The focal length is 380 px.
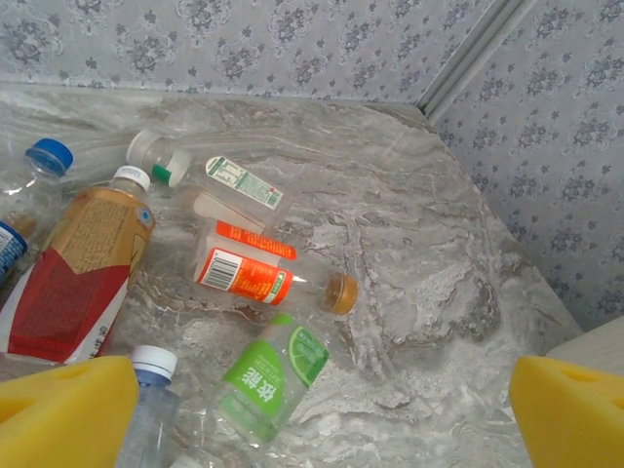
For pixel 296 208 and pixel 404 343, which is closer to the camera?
pixel 404 343

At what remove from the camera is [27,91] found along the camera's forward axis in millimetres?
393

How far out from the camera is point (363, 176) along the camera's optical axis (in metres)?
0.547

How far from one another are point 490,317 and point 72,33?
1.921 ft

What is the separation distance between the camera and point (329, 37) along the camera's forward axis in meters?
0.543

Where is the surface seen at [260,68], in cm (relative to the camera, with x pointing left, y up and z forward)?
(7.9, 23.4, 53.8)

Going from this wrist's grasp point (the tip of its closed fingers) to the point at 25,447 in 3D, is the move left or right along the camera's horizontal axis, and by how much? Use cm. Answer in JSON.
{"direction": "left", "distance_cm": 4.8}

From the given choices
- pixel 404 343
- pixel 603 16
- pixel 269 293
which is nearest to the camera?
pixel 269 293

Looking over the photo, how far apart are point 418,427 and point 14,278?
370mm

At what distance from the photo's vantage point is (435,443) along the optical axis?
0.364m

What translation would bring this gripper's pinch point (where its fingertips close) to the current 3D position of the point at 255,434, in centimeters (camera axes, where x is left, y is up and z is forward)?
(4.2, -9.9, 16.2)

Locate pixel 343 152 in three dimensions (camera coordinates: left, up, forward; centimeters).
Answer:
(-3.9, 12.0, 55.9)

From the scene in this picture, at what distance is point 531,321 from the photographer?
525mm

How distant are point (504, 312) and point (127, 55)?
1.874 ft

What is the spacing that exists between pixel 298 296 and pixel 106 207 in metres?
0.193

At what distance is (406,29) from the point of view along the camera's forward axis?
596 mm

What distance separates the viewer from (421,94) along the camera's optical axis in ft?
2.499

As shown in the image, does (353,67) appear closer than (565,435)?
No

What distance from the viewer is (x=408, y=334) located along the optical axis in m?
0.423

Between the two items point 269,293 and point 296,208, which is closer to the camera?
point 269,293

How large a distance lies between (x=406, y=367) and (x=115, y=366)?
35.9cm

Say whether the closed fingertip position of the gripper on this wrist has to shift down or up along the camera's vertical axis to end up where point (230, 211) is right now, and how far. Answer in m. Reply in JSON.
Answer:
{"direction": "up", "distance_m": 0.058}

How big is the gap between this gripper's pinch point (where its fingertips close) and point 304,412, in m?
0.265

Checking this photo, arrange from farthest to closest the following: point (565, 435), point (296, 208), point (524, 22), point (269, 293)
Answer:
point (524, 22)
point (296, 208)
point (269, 293)
point (565, 435)

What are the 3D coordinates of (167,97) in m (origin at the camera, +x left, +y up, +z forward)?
(0.185, 0.171, 0.471)

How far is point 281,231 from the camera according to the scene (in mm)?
430

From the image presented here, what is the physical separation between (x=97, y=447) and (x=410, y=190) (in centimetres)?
54.4
